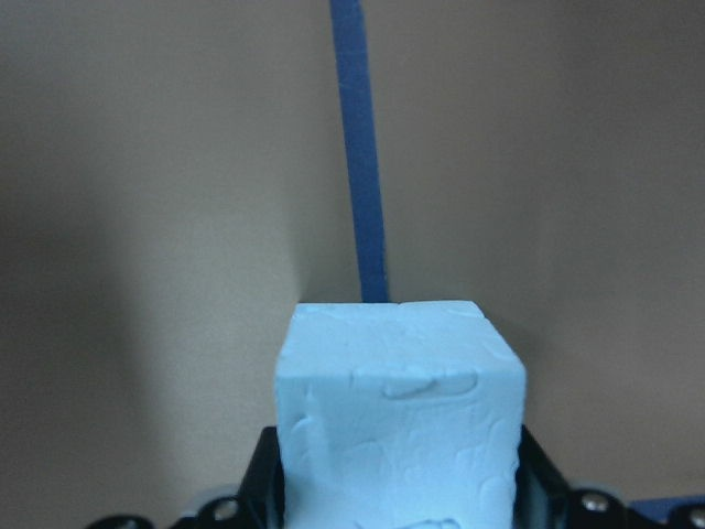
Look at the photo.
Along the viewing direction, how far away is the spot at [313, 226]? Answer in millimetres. ~172 mm
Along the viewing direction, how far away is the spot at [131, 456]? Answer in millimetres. ~193 mm
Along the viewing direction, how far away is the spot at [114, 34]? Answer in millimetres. ~160 mm
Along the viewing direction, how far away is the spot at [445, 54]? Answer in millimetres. ~159 mm
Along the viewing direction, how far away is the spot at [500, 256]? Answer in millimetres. ~172 mm
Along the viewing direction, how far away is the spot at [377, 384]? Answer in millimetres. ~120 mm
